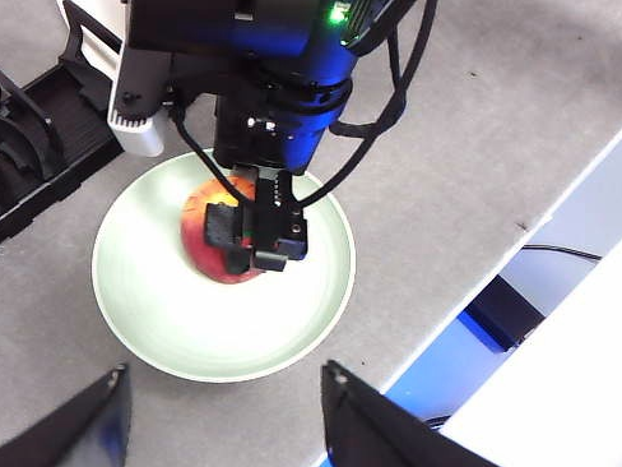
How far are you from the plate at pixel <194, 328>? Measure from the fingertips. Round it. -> ~0.32 m
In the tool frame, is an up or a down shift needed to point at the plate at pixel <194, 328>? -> down
